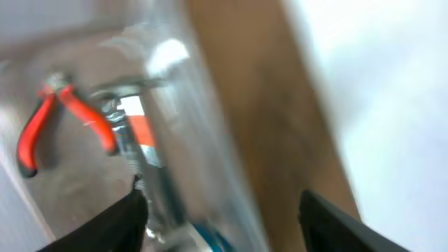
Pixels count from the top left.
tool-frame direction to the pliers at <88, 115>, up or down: down
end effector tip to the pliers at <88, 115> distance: 0.219 meters
